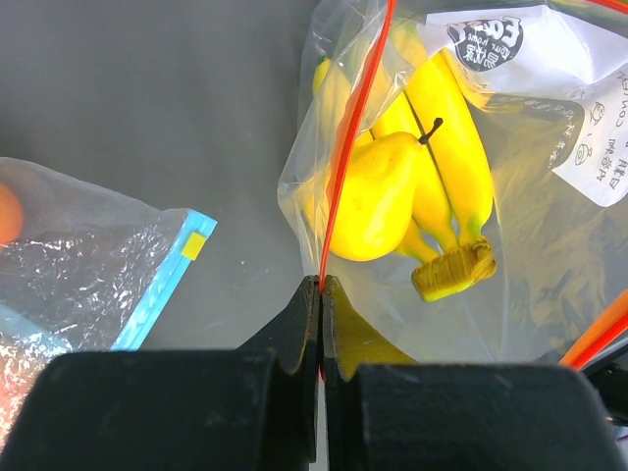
Which is nearer to us in this shot, the surface at (83,97) or the surface at (141,271)?
surface at (141,271)

Which is nearer to us in this shot, the surface at (34,50) or the surface at (239,40)?
surface at (34,50)

Distance from the surface at (239,40) to the surface at (39,145)? Measure in cm.
15.4

